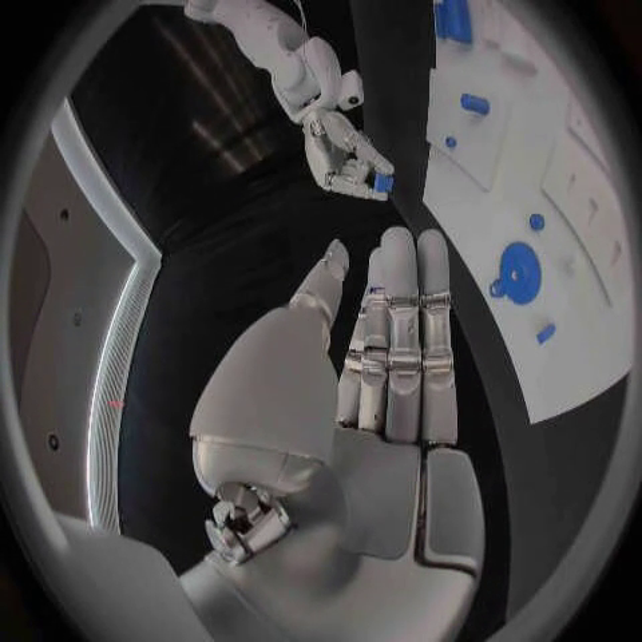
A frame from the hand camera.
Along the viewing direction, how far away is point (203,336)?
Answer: 31.7 in
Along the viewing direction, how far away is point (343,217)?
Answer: 38.2 in
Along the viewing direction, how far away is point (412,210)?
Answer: 14.8 in
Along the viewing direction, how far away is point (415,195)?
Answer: 13.6 in
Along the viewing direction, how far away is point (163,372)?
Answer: 29.7 in
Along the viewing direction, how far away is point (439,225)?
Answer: 11.4 in
